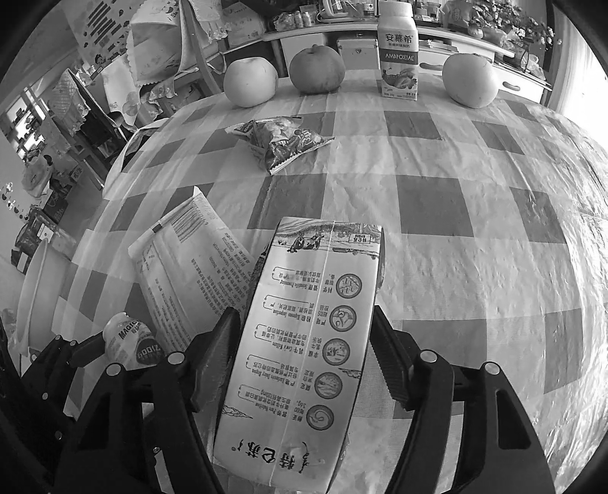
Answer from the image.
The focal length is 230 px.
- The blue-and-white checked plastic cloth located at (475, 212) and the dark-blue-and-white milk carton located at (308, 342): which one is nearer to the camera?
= dark-blue-and-white milk carton
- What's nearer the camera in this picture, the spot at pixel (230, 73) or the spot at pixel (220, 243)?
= spot at pixel (220, 243)
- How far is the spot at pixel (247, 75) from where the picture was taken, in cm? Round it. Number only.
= 24
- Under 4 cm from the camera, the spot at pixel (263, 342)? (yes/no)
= No
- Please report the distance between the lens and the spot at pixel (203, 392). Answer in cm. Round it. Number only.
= 7
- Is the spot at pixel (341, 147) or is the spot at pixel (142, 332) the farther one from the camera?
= spot at pixel (341, 147)
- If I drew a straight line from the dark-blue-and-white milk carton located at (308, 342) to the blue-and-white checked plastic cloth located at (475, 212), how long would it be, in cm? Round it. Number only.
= 15
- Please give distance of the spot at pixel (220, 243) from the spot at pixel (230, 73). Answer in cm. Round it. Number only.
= 26
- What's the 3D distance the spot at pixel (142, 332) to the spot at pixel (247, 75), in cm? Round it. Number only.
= 31
